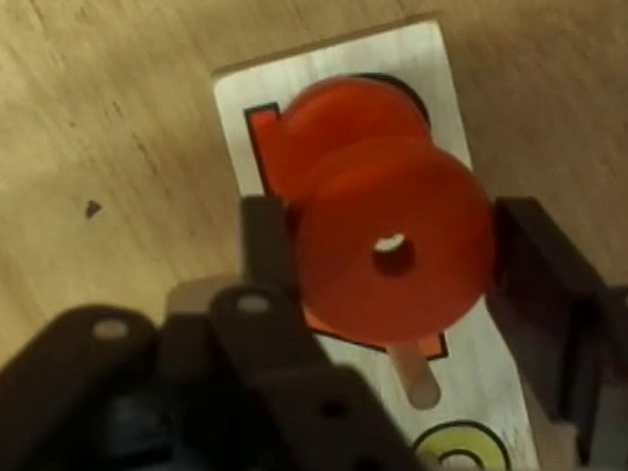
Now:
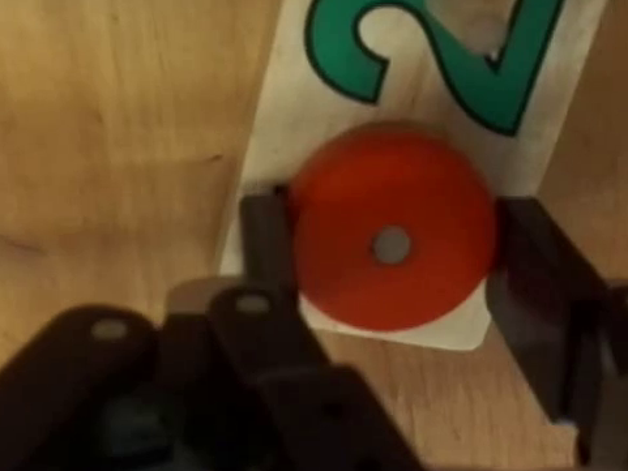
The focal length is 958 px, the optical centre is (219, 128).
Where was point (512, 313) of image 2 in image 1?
on the gripper
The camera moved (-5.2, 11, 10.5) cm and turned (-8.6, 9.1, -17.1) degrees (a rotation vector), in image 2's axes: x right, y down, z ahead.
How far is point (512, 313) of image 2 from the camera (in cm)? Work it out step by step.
Same point in image 1: it moves with the camera, so can't triangulate
Depth by eye ≈ 15.7 cm
